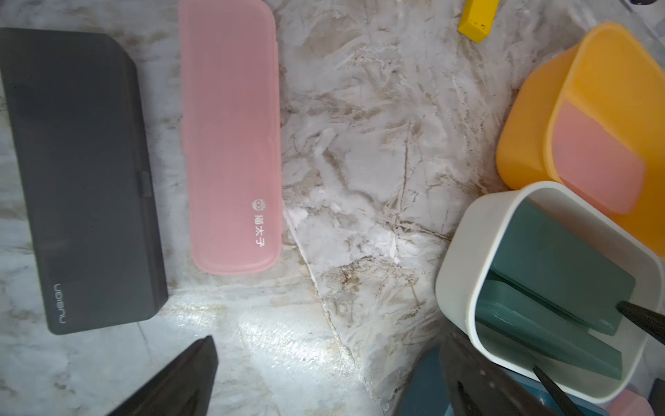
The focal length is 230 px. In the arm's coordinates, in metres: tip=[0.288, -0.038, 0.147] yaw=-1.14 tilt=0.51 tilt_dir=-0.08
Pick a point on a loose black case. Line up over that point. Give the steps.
Loose black case: pixel (79, 173)
Where the gripper would land: (292, 267)
Error right in the picture ≈ -0.149 m
Error up in the picture ≈ 0.078 m
Picture right, in the arm's axes = (cos(yaw), sin(yaw)) = (cos(-1.14), sin(-1.14)) = (0.418, -0.909)
Picture up, in the arm's axes = (-sin(yaw), cos(yaw)) = (0.909, 0.418)
Move = error right × picture right + error up × picture up = -0.149 × (0.418, -0.909) + 0.078 × (0.909, 0.418) = (0.009, 0.168) m
Target = tip + move = (0.288, -0.038) + (0.009, 0.168) = (0.297, 0.130) m
Length of the move = √(0.009² + 0.168²) = 0.168 m
Lined up already (within 0.02 m)? 0.168 ≥ 0.02, so no
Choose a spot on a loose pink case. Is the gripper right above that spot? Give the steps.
Loose pink case: pixel (230, 137)
Where the gripper would land: (292, 267)
Error right in the picture ≈ -0.051 m
Error up in the picture ≈ 0.109 m
Picture right, in the arm's axes = (cos(yaw), sin(yaw)) = (cos(-1.14), sin(-1.14)) = (0.418, -0.909)
Picture up, in the arm's axes = (-sin(yaw), cos(yaw)) = (0.909, 0.418)
Move = error right × picture right + error up × picture up = -0.051 × (0.418, -0.909) + 0.109 × (0.909, 0.418) = (0.078, 0.092) m
Target = tip + move = (0.288, -0.038) + (0.078, 0.092) = (0.366, 0.054) m
Length of the move = √(0.078² + 0.092²) = 0.121 m
Lined up (within 0.02 m)? 0.121 ≥ 0.02, so no
